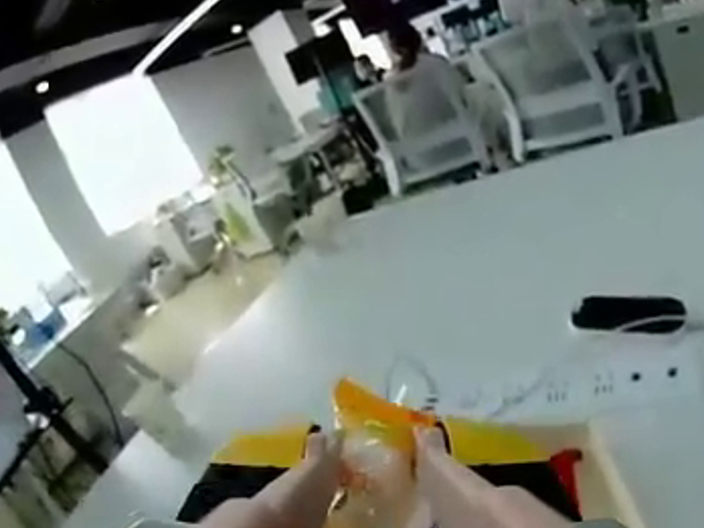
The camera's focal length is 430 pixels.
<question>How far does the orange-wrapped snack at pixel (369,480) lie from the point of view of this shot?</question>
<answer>about 4.4 inches</answer>
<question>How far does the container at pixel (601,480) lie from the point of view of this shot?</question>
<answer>about 9.0 inches</answer>
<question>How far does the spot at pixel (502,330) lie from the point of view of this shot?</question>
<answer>about 17.6 inches</answer>
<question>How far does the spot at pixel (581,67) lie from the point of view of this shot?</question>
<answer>about 52.0 inches</answer>
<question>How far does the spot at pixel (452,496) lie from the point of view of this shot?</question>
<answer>about 3.0 inches</answer>
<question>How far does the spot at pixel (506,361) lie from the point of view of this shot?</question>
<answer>about 15.9 inches</answer>
